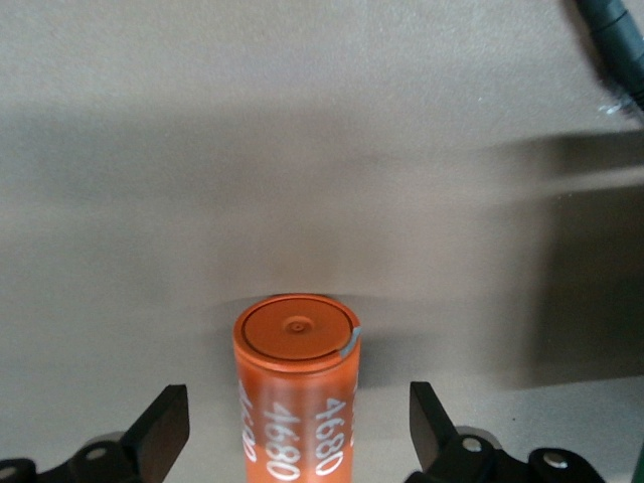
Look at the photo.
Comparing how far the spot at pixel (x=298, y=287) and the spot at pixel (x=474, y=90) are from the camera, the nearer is the spot at pixel (x=474, y=90).
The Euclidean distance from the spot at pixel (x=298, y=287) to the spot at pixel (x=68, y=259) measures 8.9 cm.
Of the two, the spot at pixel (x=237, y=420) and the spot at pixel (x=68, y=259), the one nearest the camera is the spot at pixel (x=68, y=259).
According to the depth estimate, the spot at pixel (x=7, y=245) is 14.5 cm from the camera.
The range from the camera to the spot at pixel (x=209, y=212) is 14.3 cm.
